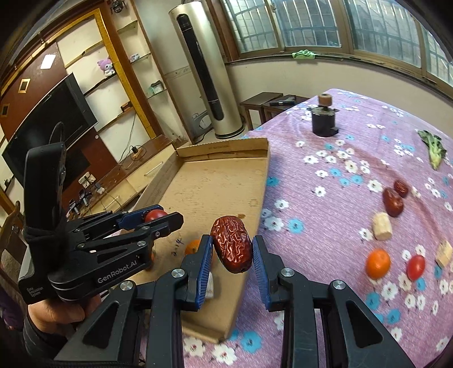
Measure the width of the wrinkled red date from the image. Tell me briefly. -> I'd put it at 2.5cm.
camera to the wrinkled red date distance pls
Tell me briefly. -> It's about 11.7cm away.
